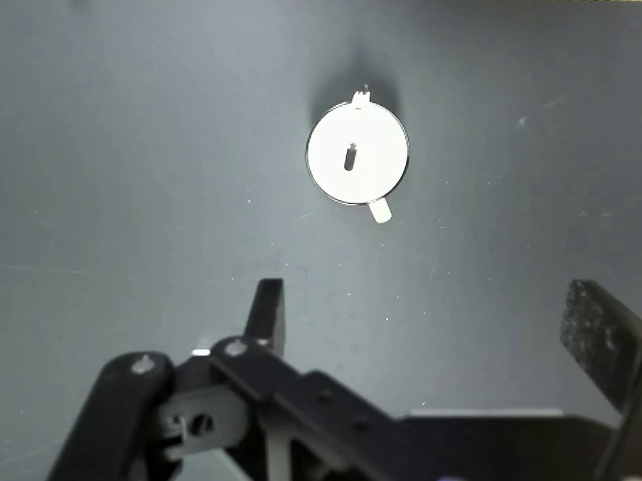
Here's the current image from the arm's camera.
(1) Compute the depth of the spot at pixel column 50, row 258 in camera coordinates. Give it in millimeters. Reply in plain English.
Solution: Measured from the camera, the spot at pixel column 50, row 258 is 602 mm away.
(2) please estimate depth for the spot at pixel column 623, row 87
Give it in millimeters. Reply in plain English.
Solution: The distance from the camera to the spot at pixel column 623, row 87 is 543 mm.
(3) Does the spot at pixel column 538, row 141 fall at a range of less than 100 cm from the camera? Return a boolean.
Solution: true
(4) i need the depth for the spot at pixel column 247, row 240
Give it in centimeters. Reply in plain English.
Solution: From the lens, the spot at pixel column 247, row 240 is about 59.6 cm away.
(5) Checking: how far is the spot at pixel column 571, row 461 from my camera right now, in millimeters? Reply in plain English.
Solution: The z-distance from the camera to the spot at pixel column 571, row 461 is 85 mm.
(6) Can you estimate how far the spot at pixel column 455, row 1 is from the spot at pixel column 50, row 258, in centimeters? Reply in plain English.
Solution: The Euclidean distance from the spot at pixel column 50, row 258 to the spot at pixel column 455, row 1 measures 52.0 cm.
